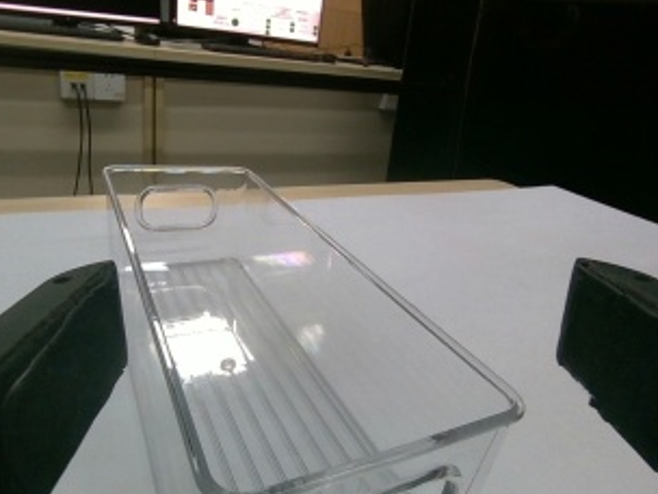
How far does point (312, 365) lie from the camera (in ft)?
0.85

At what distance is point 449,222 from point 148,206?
1.079 ft

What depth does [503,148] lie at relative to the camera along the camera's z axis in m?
1.68

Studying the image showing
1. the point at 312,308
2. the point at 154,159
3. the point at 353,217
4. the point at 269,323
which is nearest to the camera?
the point at 312,308

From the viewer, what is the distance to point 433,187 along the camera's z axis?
72.8 centimetres

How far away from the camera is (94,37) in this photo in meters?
1.41

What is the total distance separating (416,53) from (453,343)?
1.44 meters

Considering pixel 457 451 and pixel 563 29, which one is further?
pixel 563 29

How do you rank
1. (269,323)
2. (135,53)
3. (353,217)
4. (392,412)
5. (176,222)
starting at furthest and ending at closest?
(135,53), (353,217), (176,222), (269,323), (392,412)

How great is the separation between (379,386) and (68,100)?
138.4 centimetres

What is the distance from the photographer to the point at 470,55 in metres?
1.50

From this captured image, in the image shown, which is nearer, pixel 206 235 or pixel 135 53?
pixel 206 235

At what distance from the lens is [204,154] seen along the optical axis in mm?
1593

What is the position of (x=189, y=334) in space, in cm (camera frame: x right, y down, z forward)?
(-8.1, 5.1, 26.6)

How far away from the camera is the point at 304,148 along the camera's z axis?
1.81m

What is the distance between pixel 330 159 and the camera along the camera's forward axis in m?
1.91

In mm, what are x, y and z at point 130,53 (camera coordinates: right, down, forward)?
(-436, -426, 1000)

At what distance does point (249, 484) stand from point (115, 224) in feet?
0.47

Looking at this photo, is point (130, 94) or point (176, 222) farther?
point (130, 94)

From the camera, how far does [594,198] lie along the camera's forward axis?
1443 mm

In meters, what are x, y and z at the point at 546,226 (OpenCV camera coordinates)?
(0.248, -0.024, 0.557)

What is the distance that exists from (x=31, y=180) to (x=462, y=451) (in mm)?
1489

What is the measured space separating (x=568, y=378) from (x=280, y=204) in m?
0.20
